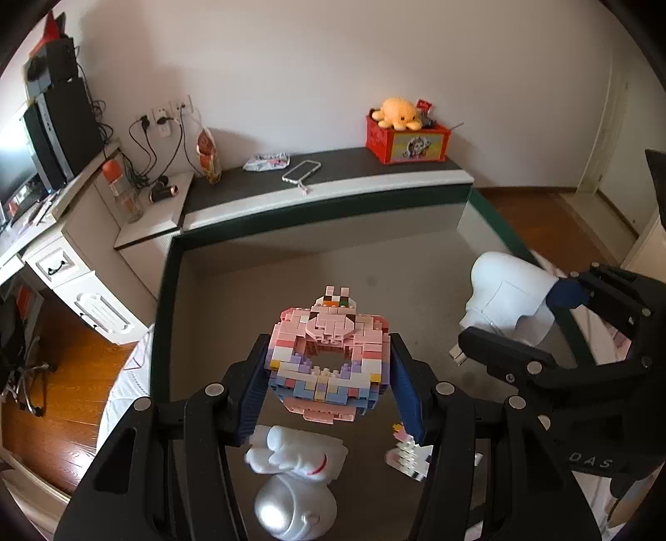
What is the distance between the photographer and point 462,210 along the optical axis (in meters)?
0.23

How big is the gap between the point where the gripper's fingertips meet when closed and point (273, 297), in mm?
87

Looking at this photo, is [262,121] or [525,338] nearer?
[525,338]

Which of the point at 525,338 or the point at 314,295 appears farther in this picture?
the point at 314,295

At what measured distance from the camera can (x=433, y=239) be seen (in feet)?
0.80

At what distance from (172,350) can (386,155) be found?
3.321 feet

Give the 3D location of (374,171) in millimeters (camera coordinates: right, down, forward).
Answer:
(183, -397, 928)

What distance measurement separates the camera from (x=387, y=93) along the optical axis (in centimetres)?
90.8

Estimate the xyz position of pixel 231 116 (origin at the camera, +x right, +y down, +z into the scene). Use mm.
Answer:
(-381, -632, 838)

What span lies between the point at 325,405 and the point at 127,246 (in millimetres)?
964

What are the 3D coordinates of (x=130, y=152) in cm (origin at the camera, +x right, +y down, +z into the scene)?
(-83.7, -51.9, 76.1)

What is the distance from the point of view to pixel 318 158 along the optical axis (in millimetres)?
1009

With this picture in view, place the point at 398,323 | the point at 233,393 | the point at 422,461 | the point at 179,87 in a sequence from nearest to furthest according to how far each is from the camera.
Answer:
the point at 233,393
the point at 422,461
the point at 398,323
the point at 179,87

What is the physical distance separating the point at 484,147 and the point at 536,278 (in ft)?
5.21

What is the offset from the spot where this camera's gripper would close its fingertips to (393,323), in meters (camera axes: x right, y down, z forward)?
(0.051, 0.003, 0.057)

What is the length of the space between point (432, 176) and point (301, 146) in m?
0.57

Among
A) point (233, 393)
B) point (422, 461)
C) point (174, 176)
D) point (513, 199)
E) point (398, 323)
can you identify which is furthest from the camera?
point (513, 199)

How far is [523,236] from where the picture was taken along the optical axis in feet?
4.26

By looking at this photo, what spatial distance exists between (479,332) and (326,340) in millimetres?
77

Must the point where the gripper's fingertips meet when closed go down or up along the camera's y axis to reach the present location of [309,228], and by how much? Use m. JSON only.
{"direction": "up", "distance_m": 0.072}

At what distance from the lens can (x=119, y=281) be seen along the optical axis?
28.10 inches

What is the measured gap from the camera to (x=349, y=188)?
0.85m

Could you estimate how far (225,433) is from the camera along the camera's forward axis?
2.39 inches

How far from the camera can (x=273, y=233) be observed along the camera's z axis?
0.20 meters

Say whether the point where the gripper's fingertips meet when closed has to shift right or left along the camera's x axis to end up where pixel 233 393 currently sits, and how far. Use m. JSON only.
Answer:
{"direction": "left", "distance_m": 0.030}

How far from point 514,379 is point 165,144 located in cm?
119.6
